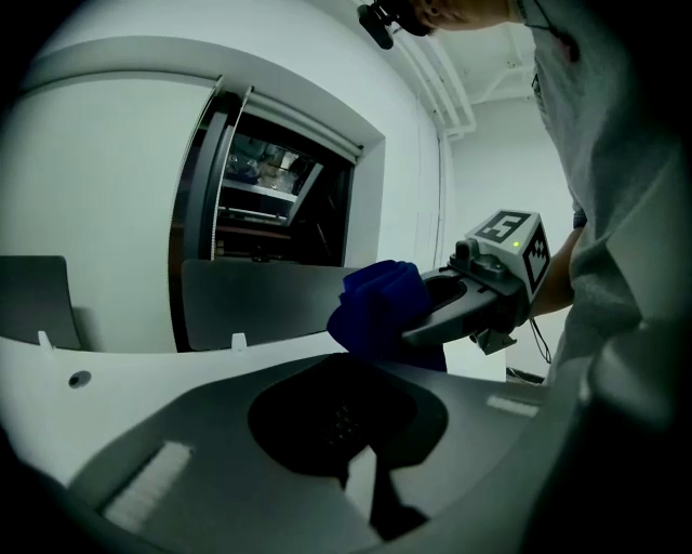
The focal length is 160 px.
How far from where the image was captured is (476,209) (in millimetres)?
1357

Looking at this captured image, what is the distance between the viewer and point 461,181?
1438 millimetres

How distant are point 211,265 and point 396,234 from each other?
906 mm

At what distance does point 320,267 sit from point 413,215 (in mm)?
891

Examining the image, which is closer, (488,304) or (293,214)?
(488,304)

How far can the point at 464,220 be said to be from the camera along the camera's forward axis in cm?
145.2

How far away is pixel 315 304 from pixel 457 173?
2.078 meters

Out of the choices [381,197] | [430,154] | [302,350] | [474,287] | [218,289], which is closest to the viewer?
[474,287]

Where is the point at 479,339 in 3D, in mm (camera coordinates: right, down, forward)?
(148, 69, 143)

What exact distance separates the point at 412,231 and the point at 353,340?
114.3cm

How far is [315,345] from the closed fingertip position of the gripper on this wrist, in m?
0.449

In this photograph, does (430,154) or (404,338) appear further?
(430,154)

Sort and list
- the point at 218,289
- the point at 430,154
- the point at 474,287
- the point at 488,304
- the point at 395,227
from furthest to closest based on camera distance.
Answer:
the point at 430,154 → the point at 395,227 → the point at 218,289 → the point at 474,287 → the point at 488,304

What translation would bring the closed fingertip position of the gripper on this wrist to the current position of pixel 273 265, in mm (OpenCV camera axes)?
(-204, -82, 320)

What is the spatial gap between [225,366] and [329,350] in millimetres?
301

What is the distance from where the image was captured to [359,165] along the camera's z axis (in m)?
0.899

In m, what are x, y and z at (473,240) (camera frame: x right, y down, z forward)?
(0.149, -0.041, 0.158)

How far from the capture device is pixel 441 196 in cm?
142.3

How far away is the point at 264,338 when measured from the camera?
0.447 m

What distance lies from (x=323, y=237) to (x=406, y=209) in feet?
1.907

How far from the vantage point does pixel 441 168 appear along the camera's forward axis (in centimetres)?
140.6

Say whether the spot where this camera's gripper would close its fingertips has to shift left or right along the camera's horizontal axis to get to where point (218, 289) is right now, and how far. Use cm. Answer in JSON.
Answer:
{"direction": "left", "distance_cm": 31.7}

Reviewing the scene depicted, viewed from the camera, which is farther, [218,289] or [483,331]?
[218,289]

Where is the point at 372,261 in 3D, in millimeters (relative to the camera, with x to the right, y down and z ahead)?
(151, -79, 861)

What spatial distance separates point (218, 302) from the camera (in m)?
0.351

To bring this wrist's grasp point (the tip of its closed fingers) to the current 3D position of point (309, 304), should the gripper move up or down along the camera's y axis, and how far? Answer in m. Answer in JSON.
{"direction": "down", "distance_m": 0.041}

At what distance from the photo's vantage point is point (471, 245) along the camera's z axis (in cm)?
15.4
